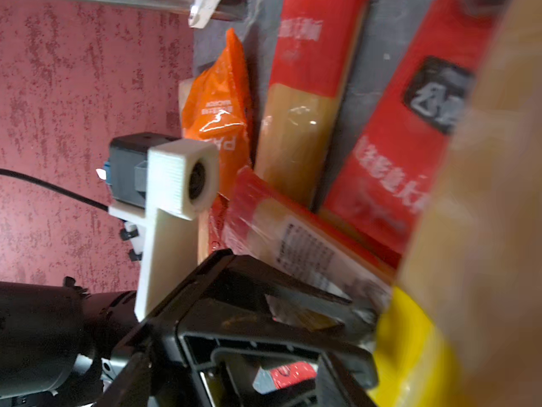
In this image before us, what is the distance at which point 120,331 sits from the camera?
158mm

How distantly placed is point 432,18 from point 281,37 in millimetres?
124

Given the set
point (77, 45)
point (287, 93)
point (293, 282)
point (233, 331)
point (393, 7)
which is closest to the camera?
point (233, 331)

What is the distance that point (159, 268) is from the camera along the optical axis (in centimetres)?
13.8

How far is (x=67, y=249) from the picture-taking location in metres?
0.608

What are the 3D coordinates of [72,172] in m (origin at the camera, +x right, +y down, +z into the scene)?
(-0.441, -0.064, 0.576)

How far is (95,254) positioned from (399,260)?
2.291 ft

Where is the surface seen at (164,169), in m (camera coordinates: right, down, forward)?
(-0.046, -0.014, 0.118)

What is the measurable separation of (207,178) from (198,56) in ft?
1.626

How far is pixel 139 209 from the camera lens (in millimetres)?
131

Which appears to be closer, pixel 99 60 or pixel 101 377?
pixel 101 377

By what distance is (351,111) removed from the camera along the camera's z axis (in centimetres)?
20.9

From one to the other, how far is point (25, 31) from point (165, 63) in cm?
26.5

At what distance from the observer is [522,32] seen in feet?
0.353

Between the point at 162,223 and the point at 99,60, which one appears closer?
the point at 162,223

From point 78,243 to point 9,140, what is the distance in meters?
0.245

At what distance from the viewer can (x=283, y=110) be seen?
22.9cm

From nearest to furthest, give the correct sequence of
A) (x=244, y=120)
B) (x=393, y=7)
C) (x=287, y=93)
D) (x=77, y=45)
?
(x=393, y=7) < (x=287, y=93) < (x=244, y=120) < (x=77, y=45)

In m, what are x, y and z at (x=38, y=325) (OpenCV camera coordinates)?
(-0.124, 0.061, 0.135)

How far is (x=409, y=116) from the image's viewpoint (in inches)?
5.55

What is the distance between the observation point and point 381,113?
0.510ft

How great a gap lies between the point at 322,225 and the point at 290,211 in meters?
0.024
